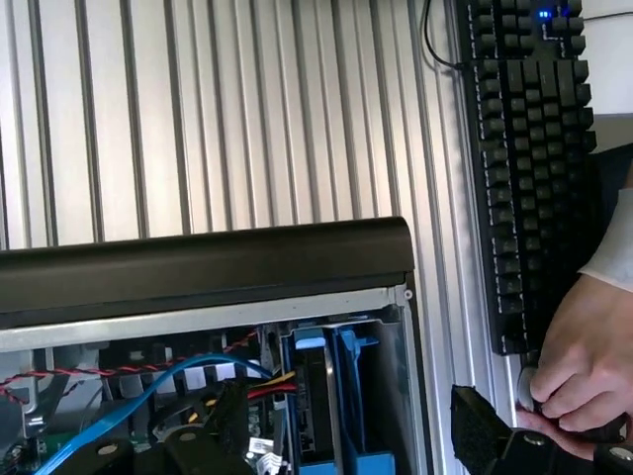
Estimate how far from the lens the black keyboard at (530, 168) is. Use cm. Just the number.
36.8
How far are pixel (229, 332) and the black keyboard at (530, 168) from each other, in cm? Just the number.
31.2
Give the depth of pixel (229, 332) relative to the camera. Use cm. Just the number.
25.9
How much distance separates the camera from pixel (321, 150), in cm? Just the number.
38.1
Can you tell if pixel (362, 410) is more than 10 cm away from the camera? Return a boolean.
true
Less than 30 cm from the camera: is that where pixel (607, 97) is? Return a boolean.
false
